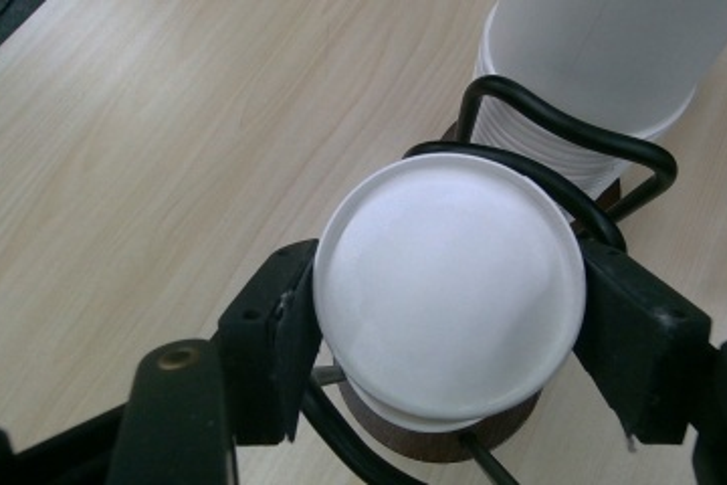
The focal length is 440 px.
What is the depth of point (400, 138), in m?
0.27
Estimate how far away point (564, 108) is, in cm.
13.2
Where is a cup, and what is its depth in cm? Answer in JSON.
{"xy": [451, 283], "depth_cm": 8.2}
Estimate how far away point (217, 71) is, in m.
0.28
